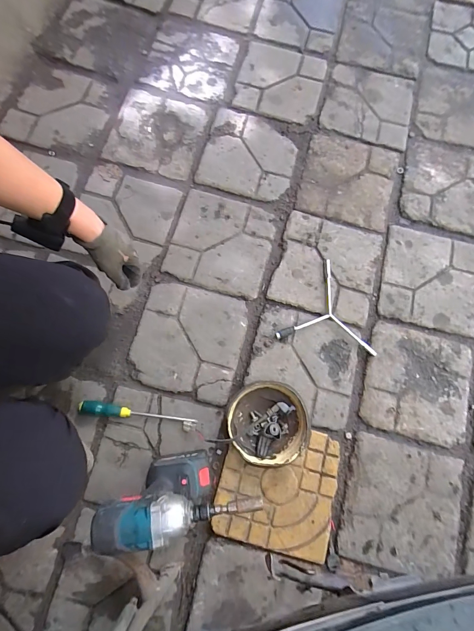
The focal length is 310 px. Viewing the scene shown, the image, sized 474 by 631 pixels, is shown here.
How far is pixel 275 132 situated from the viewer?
806mm

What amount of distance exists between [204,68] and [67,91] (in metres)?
0.348

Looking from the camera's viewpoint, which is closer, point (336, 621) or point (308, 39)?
point (336, 621)

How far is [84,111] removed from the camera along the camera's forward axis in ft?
2.448

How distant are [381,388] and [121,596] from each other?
2.189ft

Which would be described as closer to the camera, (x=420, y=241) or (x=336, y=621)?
(x=336, y=621)

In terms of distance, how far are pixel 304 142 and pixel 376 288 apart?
42.6 cm

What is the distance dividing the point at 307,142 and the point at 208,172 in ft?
0.914

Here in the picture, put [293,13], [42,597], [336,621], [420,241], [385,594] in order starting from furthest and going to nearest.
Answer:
[293,13] > [420,241] > [42,597] > [385,594] > [336,621]

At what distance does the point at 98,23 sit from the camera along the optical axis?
770 mm

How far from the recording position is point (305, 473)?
640mm

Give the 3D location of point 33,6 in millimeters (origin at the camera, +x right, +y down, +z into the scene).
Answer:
(-500, -758, 752)

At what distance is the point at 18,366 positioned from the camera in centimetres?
37.4

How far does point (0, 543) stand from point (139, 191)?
684mm

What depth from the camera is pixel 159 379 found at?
676 mm

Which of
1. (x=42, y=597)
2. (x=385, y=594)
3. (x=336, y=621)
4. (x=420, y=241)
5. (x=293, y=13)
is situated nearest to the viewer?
(x=336, y=621)

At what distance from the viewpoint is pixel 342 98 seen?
2.745 ft

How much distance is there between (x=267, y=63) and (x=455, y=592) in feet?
3.726

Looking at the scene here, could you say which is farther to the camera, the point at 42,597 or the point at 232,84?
the point at 232,84

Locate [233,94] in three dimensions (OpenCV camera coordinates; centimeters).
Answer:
(-0.8, -58.9, 81.6)

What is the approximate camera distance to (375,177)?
31.40 inches

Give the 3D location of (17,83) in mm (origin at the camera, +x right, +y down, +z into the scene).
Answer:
(-525, -553, 733)

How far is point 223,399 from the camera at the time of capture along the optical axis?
2.212 feet
